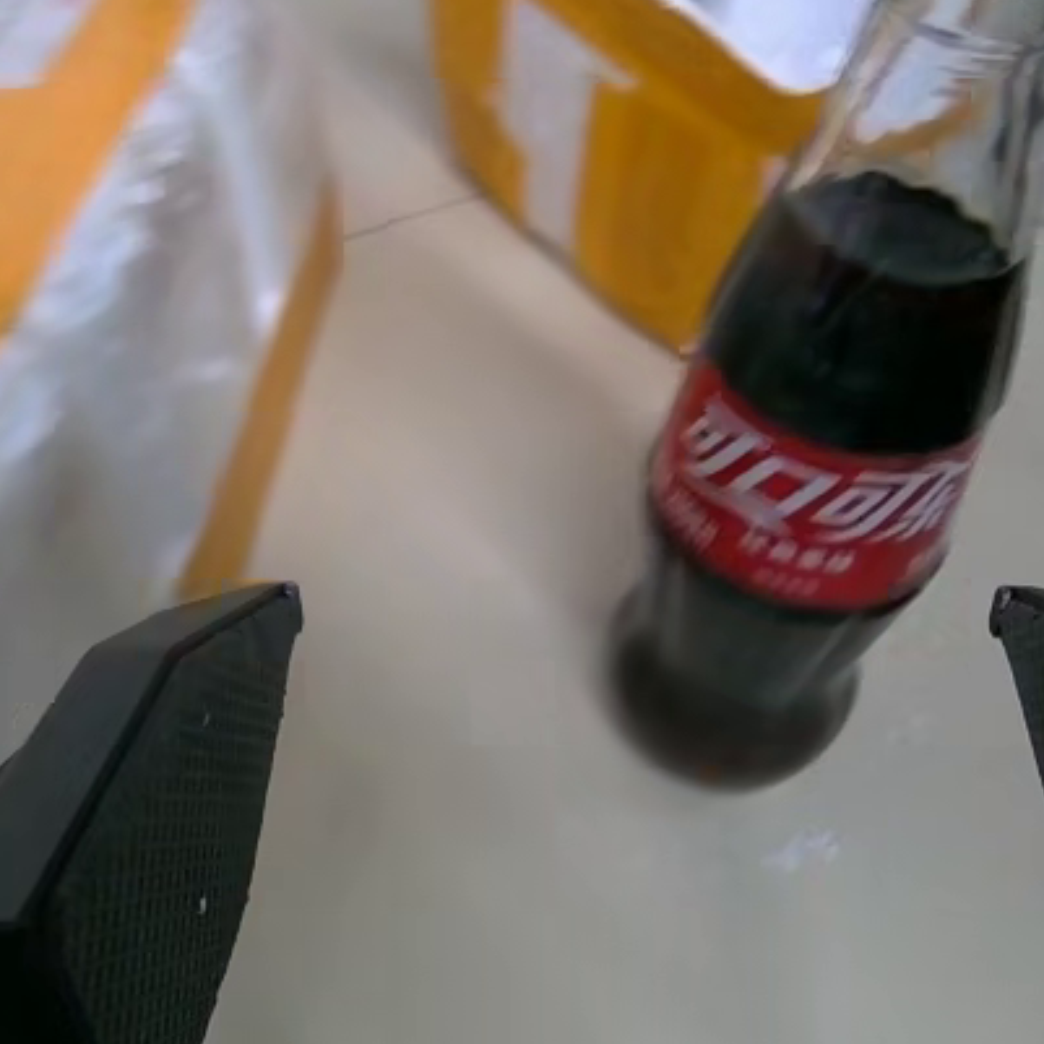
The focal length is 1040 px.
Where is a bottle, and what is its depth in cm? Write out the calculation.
Position in the image: (834, 404)
Opposite edges: (727, 275), (1005, 378)
Apparent span = sqrt((1005 - 727)^2 + (378 - 275)^2) = 296 px
Actual span ≈ 4.6 cm
Distance = focal length * actual span / apparent span = 1040 * 4.6 / 296 = 16.2 cm
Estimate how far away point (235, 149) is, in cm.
24.7
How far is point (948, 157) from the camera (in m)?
0.14
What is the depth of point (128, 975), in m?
0.07
